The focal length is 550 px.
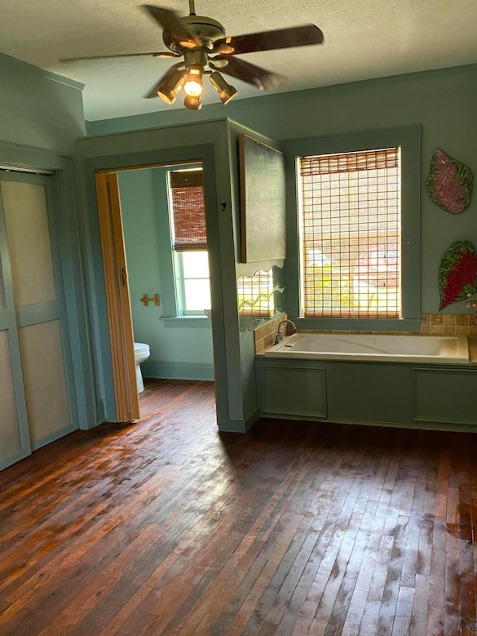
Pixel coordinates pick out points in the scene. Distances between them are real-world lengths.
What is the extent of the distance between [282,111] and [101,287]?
2.29 meters

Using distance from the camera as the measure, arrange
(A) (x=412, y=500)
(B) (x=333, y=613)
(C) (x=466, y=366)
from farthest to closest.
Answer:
(C) (x=466, y=366), (A) (x=412, y=500), (B) (x=333, y=613)

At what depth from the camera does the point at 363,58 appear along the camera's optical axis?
4.05 m

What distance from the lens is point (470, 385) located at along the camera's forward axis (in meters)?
3.84

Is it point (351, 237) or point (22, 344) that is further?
point (351, 237)

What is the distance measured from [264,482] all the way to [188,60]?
7.76ft

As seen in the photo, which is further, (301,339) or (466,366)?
(301,339)

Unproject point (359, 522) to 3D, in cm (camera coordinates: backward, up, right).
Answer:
(-280, -106, 63)

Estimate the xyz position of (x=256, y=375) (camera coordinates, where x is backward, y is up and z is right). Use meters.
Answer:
(-4.42, -0.47, 0.15)

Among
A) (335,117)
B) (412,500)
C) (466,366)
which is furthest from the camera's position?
(335,117)

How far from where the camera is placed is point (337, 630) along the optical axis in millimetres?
2034

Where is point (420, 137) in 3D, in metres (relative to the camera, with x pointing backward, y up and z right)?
(-4.57, 1.51, 1.52)

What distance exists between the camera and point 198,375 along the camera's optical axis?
230 inches

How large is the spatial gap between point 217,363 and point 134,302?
221cm

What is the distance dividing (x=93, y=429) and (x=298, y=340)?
1918 millimetres

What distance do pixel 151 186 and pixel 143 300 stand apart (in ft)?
3.99

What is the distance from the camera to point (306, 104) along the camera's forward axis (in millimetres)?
4908

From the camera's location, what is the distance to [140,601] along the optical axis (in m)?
2.27

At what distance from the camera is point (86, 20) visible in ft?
10.4

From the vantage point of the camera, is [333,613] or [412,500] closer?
[333,613]

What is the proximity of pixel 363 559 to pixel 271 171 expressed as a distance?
3155 mm

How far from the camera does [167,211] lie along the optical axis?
572 centimetres

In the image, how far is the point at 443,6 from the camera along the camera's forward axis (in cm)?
316
